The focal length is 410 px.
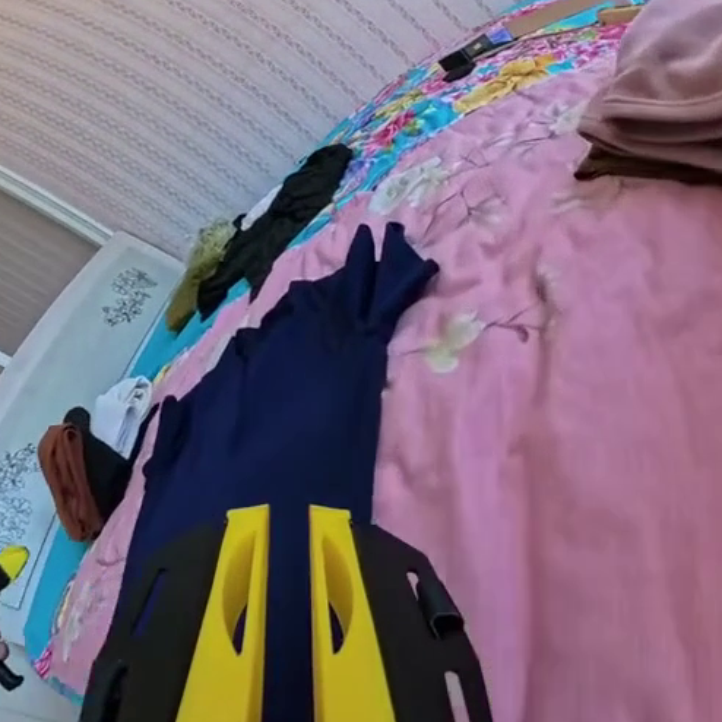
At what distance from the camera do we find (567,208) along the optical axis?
0.997 feet

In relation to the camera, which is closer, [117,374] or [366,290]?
[366,290]

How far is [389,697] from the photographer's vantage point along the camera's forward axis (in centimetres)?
5.4

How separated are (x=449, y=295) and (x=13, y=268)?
6.747 ft

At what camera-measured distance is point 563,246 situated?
274 mm

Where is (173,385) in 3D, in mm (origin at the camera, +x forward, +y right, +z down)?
(801, -387, 33)

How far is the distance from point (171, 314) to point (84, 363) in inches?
17.34

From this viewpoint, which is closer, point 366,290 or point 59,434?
point 366,290

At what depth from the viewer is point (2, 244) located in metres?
1.50

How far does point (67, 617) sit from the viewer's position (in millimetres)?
510

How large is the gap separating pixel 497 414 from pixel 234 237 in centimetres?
125.0

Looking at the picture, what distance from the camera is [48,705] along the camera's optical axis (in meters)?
0.71

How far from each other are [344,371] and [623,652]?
0.931 ft

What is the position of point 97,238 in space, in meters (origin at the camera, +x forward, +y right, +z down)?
(1.850, -1.279, -0.726)

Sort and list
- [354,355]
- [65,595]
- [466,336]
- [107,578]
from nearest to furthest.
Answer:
[466,336], [354,355], [107,578], [65,595]

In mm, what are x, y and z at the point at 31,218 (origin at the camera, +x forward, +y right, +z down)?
(1667, -1568, -882)

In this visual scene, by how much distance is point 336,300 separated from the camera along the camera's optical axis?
439mm

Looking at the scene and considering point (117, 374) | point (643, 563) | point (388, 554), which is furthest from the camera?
point (117, 374)

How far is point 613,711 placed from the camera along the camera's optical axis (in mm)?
89

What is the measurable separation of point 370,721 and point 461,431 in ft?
0.59

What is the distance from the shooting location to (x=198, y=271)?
131.6 centimetres

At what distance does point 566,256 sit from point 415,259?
5.39 inches
